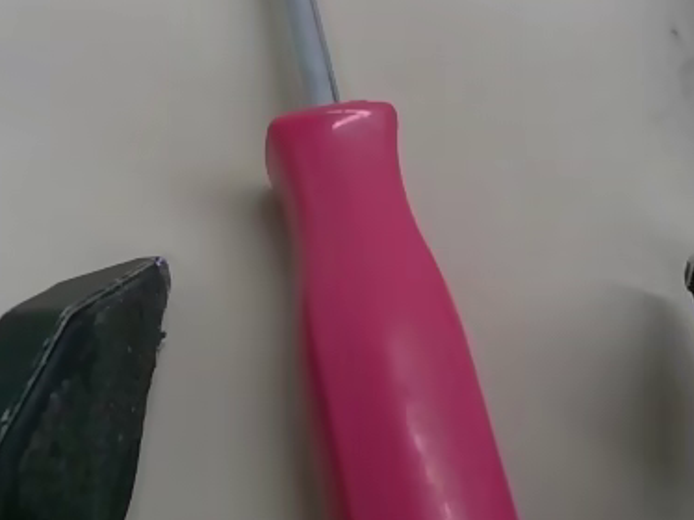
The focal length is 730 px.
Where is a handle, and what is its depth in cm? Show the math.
Location: (407, 416)
Edges: (314, 426), (481, 392)
Span in pixels = sqrt((481 - 314)^2 + (426 - 392)^2) = 170 px
Actual span: about 2.0 cm
Distance = focal length * actual span / span in pixels = 730 * 2.0 / 170 = 8.6 cm
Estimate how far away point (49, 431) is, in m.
0.06
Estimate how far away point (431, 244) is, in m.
0.11
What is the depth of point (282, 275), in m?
0.10
